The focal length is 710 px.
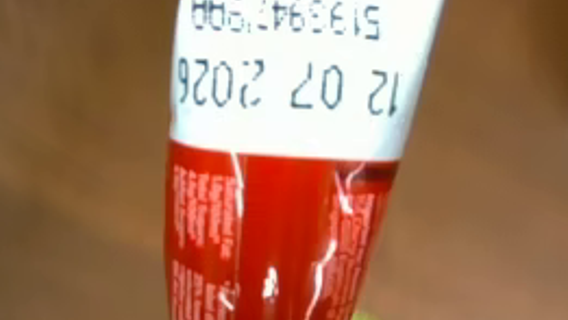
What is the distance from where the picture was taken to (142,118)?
388mm

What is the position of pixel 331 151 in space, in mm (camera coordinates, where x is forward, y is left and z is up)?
(65, -4, 1)

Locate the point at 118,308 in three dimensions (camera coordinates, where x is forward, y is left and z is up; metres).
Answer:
(0.376, 0.090, -0.080)

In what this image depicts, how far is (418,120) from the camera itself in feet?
1.466

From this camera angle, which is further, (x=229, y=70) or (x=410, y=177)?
(x=410, y=177)

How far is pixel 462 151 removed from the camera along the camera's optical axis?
457mm

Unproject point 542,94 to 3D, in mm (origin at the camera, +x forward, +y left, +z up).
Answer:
(481, -171, 42)

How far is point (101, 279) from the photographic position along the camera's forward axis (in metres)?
0.373

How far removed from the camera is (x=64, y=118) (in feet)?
1.224

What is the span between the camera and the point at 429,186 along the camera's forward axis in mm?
447

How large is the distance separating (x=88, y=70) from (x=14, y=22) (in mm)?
44

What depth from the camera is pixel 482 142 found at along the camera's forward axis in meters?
0.462

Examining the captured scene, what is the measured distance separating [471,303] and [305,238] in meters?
0.414

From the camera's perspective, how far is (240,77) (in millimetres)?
64

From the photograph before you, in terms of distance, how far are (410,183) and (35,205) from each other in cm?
22.2

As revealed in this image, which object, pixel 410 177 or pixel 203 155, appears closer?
pixel 203 155

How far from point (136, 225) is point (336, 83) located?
331 mm

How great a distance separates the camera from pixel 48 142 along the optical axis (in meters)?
0.370
